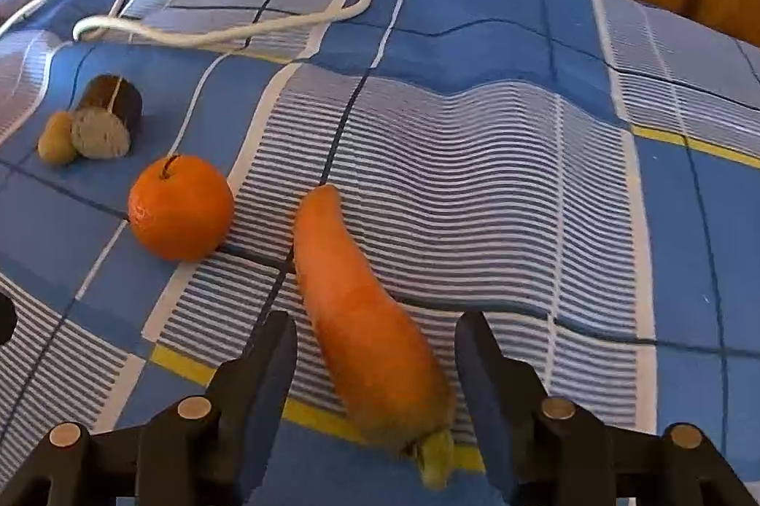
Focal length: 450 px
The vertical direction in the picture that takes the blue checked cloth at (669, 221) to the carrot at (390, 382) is down.
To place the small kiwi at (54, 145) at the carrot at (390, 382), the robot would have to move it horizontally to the right in the image.
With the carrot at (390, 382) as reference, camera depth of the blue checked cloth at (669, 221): farther.
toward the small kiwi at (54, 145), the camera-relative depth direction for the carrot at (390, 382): farther
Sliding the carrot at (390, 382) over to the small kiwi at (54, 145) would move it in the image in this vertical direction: up.
